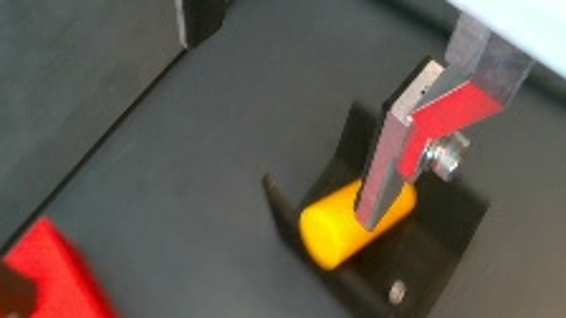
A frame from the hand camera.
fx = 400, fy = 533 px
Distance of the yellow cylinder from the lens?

Close to 0.247m.

